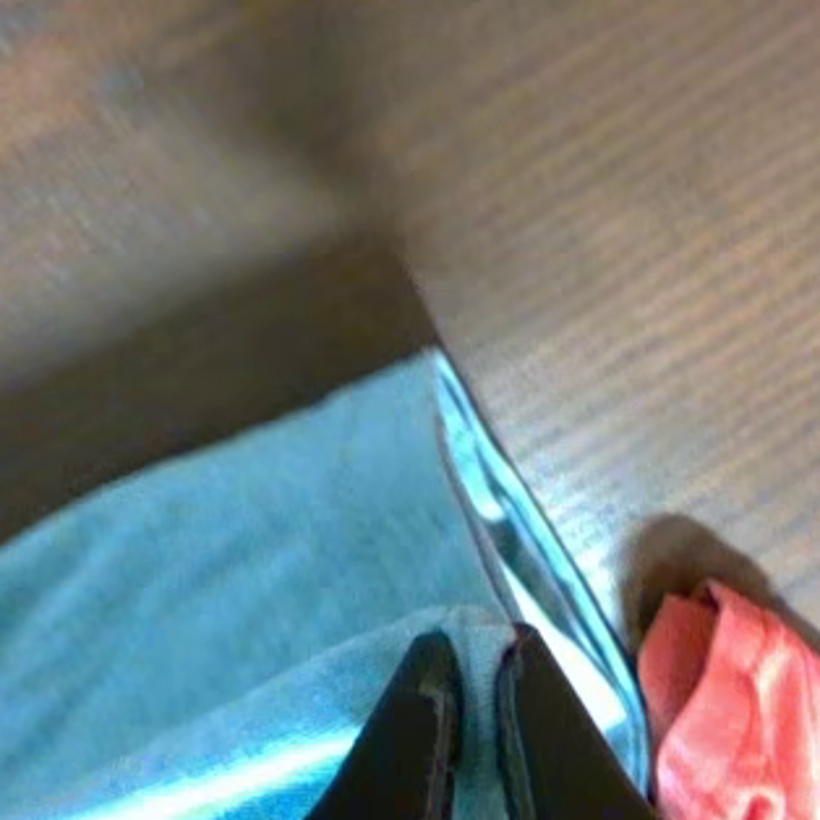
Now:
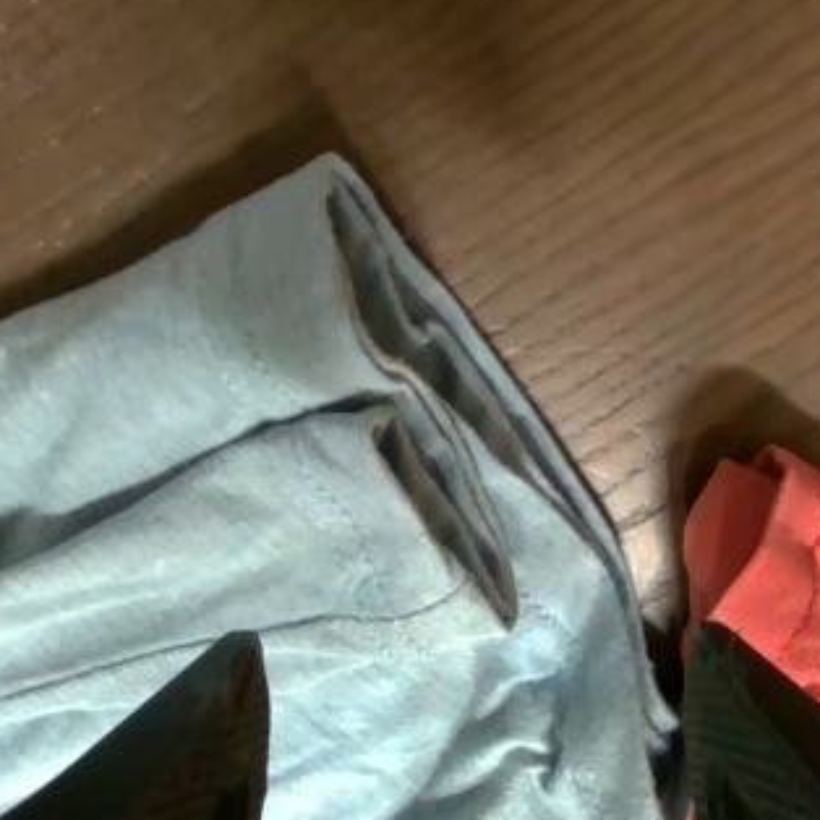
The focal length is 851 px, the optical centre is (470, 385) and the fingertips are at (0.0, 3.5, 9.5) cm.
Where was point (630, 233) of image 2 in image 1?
[585, 403]
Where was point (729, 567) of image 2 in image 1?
[680, 693]
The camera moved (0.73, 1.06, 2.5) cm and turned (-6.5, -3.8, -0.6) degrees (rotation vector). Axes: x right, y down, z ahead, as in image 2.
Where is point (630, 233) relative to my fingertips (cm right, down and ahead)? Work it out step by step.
Same point in image 1: (585, 403)
Lens distortion: small
Without the rotation = (585, 403) rotated by (6.5, 3.8, 0.6) degrees = (644, 307)
Shift in y = 307 - 233 = 74 px
Pixels from centre = 307 - 385 = -78 px
Depth = (focal length · move down - pixels from centre · move ahead) / shift = (851 · 1.06 - (-78) · 2.5) / 74 = (902.06 - (-195)) / 74 = 1097.06 / 74 = 14.8 cm
Right of the camera = (x - centre x) · depth / focal length = (630 - 470) · 14.8 / 851 = 2.8 cm
Down from the camera = (y - centre y) · depth / focal length = (233 - 385) · 14.8 / 851 = -2.6 cm
Offset = (right, down, depth) - fingertips = (2.8, -2.6, 14.8) - (0.0, 3.5, 9.5) = (2.8, -6.1, 5.3) cm
Would closing now pinch that exact spot? no
